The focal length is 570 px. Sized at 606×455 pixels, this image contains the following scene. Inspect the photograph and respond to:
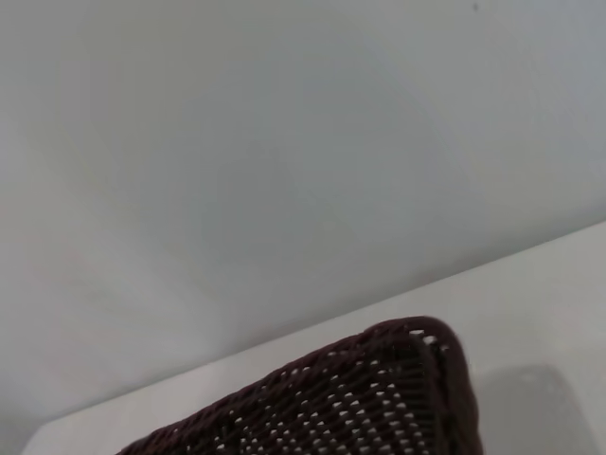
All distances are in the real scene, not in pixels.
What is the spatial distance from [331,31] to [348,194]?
118mm

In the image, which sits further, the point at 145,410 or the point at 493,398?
the point at 145,410

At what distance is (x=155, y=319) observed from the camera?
53.8cm

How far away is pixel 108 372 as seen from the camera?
605 millimetres

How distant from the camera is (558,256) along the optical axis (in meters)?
0.39

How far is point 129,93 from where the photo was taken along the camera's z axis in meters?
0.39

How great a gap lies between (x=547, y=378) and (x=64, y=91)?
1.170ft

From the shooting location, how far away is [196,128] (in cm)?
39.7

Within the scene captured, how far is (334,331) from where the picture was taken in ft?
1.57

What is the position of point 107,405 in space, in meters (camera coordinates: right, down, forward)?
(-0.218, 0.190, 0.623)

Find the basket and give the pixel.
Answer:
(379, 399)

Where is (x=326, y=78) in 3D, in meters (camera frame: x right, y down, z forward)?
(0.010, -0.094, 0.357)

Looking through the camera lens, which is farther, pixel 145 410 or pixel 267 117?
pixel 145 410

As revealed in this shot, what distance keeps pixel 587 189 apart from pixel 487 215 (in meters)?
0.07

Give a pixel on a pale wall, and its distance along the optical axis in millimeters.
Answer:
(285, 142), 392 millimeters

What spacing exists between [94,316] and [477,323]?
35.9cm

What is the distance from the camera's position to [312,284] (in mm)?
476

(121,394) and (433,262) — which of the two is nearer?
(433,262)

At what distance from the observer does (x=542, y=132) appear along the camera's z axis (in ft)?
1.17
